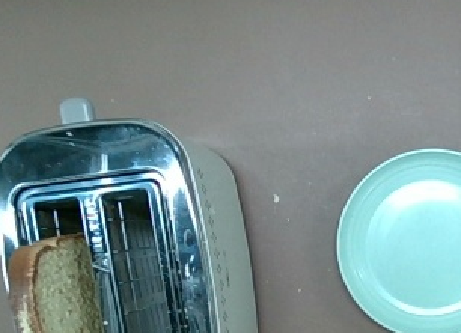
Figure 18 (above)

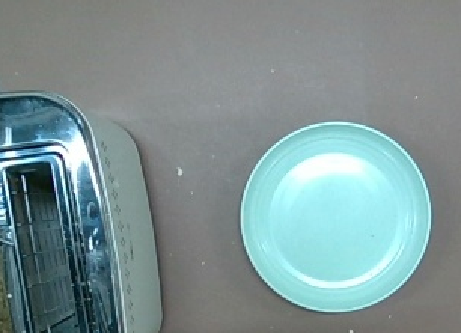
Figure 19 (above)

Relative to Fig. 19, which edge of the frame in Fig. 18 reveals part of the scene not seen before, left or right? Left.
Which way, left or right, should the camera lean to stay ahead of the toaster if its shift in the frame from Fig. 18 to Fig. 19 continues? Left.
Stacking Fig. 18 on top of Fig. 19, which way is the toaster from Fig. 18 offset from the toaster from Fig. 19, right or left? Right.
